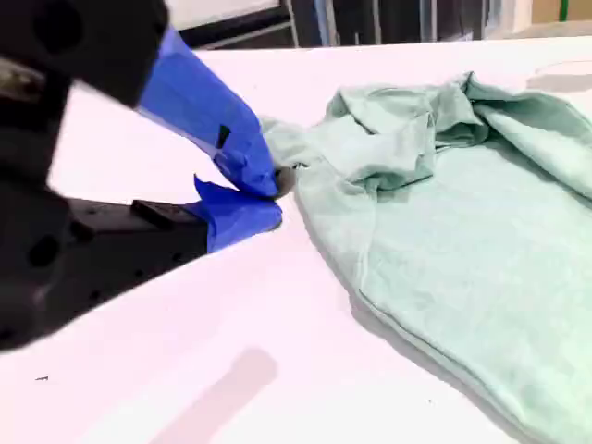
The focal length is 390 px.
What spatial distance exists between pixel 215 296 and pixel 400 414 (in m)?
0.101

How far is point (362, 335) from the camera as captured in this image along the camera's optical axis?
149mm

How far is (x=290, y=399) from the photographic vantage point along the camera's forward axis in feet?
0.428

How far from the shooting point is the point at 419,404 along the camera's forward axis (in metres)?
0.122

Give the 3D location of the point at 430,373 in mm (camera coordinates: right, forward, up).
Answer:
(37, 130, -57)

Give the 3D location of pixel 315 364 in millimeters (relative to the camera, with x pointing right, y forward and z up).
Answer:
(0, 140, -58)

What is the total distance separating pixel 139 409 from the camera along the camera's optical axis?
13.8 cm

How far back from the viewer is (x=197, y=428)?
0.127 m

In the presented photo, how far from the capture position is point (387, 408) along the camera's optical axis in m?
0.122

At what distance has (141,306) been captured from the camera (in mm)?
190

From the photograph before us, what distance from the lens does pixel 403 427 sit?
0.116 m

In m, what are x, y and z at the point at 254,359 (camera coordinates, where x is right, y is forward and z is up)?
(-0.023, 0.148, -0.059)

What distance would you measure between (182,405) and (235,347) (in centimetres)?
2.7

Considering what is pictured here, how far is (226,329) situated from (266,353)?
0.081ft

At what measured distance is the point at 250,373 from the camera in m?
0.142
